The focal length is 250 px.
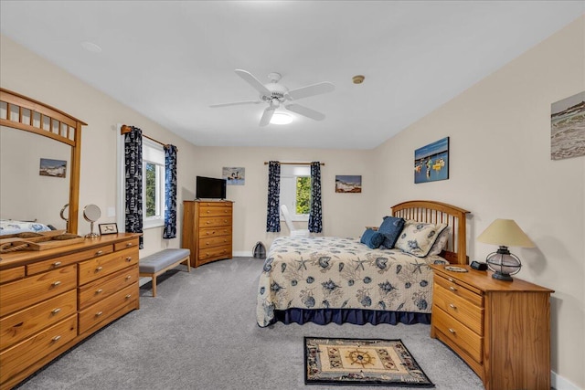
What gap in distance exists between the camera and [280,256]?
2.82 metres

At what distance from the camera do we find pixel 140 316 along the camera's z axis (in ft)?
9.17

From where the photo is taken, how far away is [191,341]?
232 cm

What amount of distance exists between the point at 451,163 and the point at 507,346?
1.97 m

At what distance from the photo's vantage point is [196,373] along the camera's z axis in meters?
1.90

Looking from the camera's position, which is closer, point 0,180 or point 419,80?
point 0,180

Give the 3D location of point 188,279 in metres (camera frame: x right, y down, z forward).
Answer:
(-1.69, 1.37, 4.12)

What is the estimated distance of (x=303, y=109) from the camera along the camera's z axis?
2750 millimetres

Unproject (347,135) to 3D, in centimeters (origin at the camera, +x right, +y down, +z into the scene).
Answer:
(102, -110, 470)

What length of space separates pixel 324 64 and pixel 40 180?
275cm

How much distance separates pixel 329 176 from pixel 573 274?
442 cm

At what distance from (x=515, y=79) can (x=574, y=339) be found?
2.00 m

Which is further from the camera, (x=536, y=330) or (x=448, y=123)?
(x=448, y=123)

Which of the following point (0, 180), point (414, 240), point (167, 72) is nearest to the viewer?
point (0, 180)

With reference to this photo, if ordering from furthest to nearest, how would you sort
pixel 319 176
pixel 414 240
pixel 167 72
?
pixel 319 176, pixel 414 240, pixel 167 72

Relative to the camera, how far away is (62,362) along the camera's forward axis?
199 centimetres

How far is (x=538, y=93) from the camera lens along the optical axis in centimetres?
196

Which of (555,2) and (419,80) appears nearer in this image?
(555,2)

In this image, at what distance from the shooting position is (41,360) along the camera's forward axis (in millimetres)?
1843

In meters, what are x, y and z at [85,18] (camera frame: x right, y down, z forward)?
(-1.44, -1.23, 1.77)

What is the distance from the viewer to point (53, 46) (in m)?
2.10

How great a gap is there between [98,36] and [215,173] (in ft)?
12.9

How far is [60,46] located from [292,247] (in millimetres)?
2935
